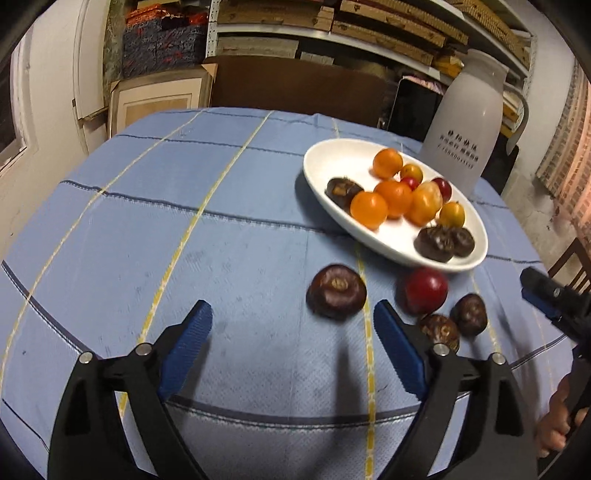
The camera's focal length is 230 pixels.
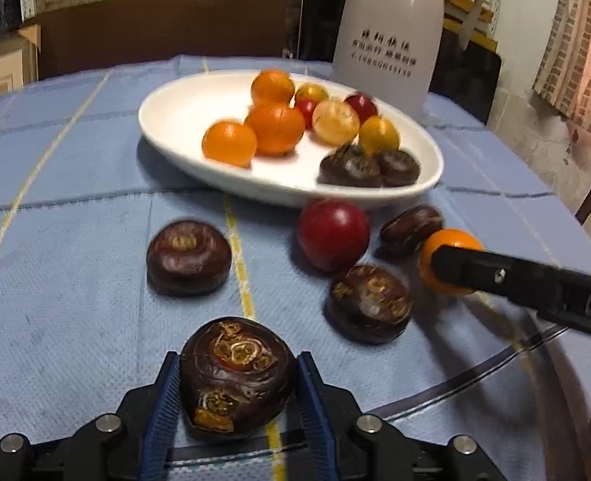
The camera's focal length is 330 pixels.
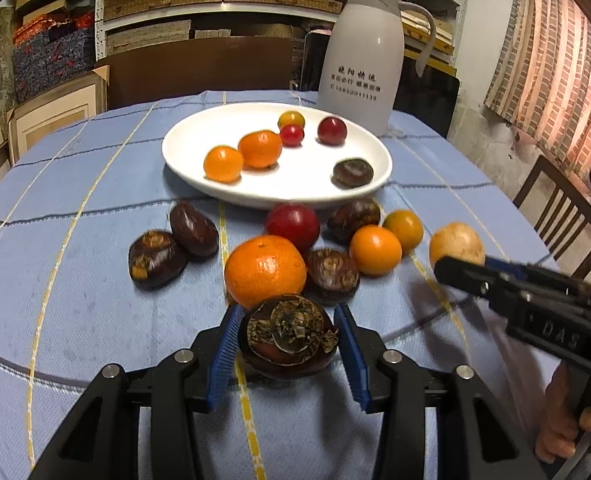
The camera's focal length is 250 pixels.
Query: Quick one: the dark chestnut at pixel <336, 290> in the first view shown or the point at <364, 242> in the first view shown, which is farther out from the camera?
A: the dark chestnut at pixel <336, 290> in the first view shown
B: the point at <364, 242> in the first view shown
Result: B: the point at <364, 242> in the first view shown
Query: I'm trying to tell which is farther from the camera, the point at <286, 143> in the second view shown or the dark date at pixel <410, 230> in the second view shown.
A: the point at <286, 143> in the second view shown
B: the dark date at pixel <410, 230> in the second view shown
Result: A: the point at <286, 143> in the second view shown
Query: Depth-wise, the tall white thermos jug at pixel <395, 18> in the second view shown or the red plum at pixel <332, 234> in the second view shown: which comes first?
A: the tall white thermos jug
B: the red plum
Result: B: the red plum
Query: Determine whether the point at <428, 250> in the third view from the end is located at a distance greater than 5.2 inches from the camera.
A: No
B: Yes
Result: B: Yes
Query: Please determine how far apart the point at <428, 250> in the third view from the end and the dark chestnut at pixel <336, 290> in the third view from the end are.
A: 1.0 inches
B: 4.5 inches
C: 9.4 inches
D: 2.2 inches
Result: B: 4.5 inches
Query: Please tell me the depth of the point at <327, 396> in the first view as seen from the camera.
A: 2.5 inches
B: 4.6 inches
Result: B: 4.6 inches
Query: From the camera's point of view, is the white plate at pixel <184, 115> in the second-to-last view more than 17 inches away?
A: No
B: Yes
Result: A: No
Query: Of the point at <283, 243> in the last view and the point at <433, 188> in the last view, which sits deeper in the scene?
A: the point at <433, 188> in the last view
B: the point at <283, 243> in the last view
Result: A: the point at <433, 188> in the last view
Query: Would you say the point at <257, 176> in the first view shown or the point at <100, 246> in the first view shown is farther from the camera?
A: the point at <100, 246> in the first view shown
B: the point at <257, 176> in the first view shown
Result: B: the point at <257, 176> in the first view shown
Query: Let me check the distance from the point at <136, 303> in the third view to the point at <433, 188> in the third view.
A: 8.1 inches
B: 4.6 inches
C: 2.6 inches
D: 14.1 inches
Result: D: 14.1 inches
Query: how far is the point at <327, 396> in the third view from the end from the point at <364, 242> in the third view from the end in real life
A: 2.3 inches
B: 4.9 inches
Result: B: 4.9 inches
